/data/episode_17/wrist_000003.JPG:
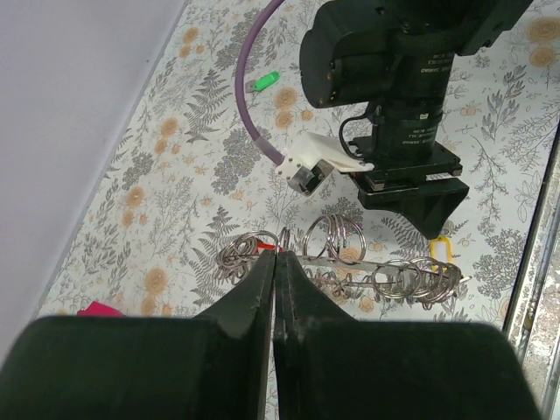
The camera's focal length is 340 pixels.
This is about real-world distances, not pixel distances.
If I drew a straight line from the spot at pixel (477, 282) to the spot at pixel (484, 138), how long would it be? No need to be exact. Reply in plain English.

The spot at pixel (477, 282) and the spot at pixel (484, 138) sit about 0.18 meters from each other.

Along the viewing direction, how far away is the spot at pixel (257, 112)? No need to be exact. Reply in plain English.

Relative to the camera, the spot at pixel (257, 112) sits at a depth of 0.57 meters.

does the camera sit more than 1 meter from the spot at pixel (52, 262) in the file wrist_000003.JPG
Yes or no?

no

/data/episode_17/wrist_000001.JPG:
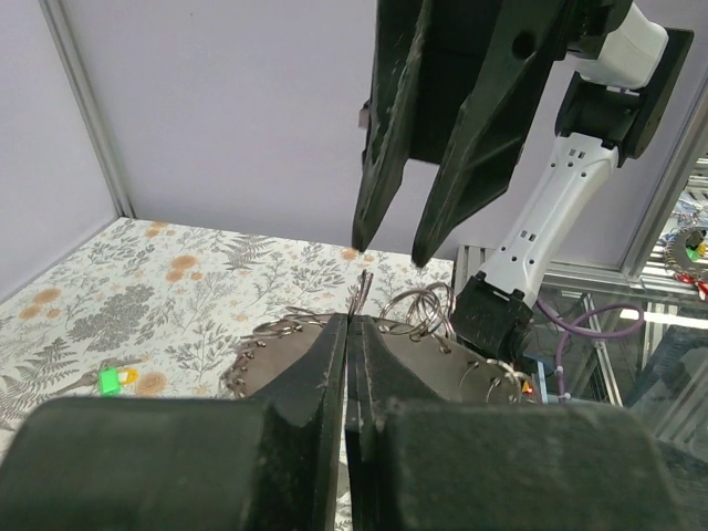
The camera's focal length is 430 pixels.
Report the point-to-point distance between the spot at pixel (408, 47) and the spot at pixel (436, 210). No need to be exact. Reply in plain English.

The distance from the spot at pixel (408, 47) to the spot at pixel (436, 210) is 0.06 meters.

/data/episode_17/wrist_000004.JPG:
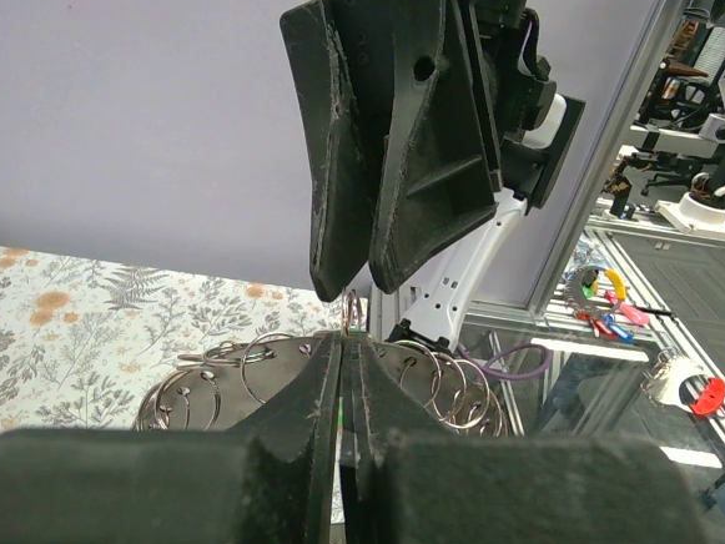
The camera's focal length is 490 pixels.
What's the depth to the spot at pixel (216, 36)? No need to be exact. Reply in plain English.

The estimated depth of the spot at pixel (216, 36) from the camera is 0.67 meters.

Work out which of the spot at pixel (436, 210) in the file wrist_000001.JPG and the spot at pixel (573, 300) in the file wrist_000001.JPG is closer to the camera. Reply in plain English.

In the depth comparison of the spot at pixel (436, 210) in the file wrist_000001.JPG and the spot at pixel (573, 300) in the file wrist_000001.JPG, the closer one is the spot at pixel (436, 210) in the file wrist_000001.JPG.

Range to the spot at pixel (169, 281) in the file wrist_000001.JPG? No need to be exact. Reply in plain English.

From the lens, the spot at pixel (169, 281) in the file wrist_000001.JPG is about 0.74 meters away.

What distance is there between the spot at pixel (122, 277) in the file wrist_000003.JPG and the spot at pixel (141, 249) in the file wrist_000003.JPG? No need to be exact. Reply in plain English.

In the real scene, the spot at pixel (122, 277) in the file wrist_000003.JPG and the spot at pixel (141, 249) in the file wrist_000003.JPG are separated by 0.06 meters, point to point.

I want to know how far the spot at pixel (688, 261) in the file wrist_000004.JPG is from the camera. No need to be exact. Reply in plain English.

The camera is separated from the spot at pixel (688, 261) in the file wrist_000004.JPG by 3.21 meters.

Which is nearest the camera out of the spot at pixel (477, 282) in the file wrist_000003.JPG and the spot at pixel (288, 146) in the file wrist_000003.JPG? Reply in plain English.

Of the spot at pixel (477, 282) in the file wrist_000003.JPG and the spot at pixel (288, 146) in the file wrist_000003.JPG, the one in front from the camera's view is the spot at pixel (477, 282) in the file wrist_000003.JPG.

